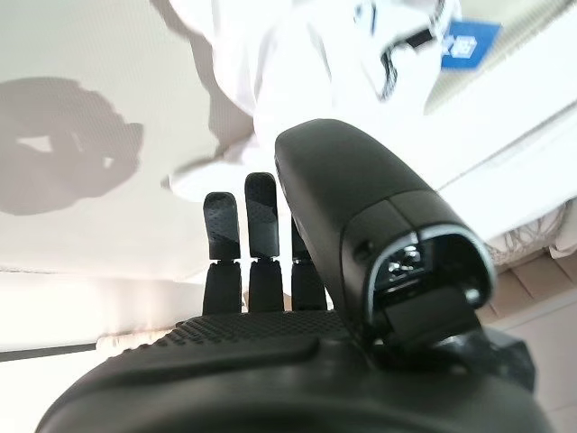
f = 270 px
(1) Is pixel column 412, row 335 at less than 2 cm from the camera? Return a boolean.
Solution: false
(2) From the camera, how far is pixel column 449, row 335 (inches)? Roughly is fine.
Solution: ~2 in
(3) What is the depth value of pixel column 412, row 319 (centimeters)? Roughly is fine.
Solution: ~5 cm
